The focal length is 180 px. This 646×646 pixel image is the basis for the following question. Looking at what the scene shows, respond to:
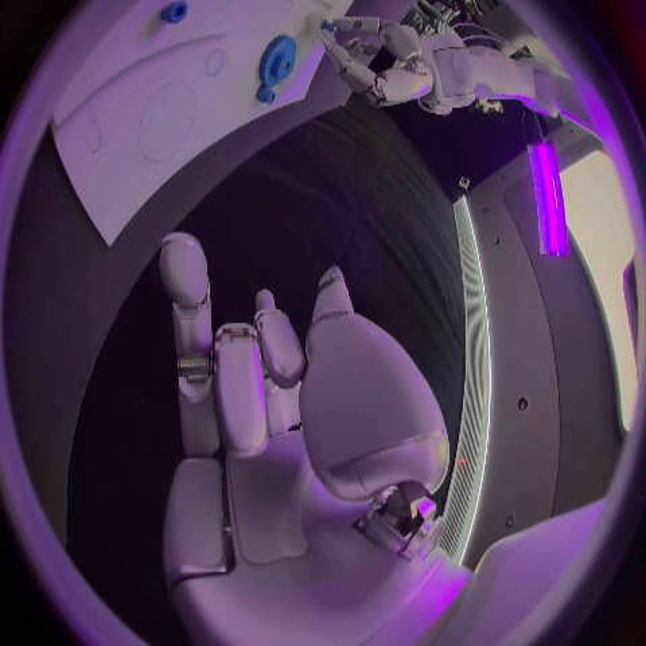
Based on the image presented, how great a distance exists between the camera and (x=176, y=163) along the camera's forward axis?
125 millimetres
